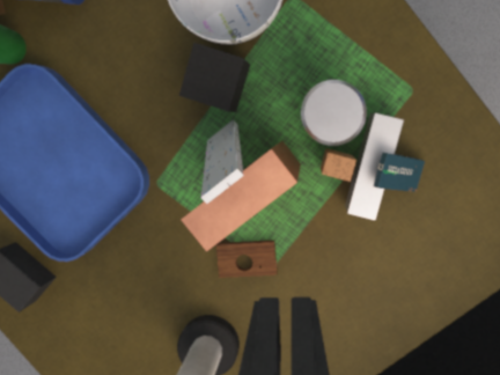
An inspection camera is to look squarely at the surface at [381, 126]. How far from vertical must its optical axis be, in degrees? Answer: 0
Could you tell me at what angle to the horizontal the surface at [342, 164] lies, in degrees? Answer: 0
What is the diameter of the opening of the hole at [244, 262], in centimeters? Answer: 2.5
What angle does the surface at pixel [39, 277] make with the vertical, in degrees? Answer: 0
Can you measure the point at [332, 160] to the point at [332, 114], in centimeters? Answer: 7.0
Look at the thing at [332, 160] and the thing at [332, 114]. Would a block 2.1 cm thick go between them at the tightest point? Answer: No
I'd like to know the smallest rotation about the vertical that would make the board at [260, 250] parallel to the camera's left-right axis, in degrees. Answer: 5
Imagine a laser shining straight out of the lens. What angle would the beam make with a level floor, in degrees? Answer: 78
